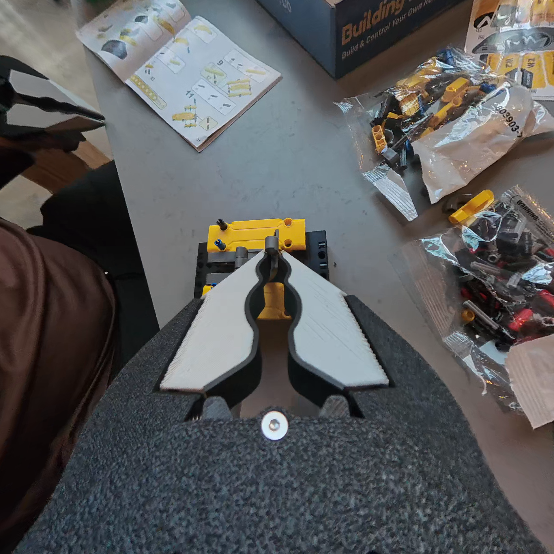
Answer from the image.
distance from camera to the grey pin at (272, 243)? 5.0in
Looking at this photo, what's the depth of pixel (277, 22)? 11.2in
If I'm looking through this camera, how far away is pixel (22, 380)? 9.3in
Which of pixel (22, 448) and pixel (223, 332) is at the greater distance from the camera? pixel (22, 448)
